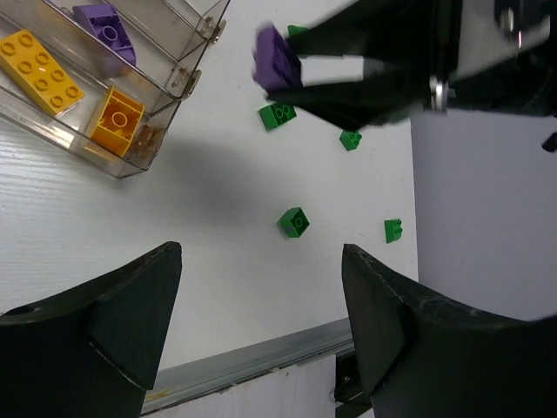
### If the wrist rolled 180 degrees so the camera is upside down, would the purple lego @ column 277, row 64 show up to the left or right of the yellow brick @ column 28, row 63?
Left

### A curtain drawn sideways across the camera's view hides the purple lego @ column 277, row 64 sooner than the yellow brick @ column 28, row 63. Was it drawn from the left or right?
Right

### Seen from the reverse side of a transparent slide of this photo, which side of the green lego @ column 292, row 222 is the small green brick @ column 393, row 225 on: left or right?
Left

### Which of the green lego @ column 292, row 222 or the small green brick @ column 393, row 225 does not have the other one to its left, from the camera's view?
The green lego

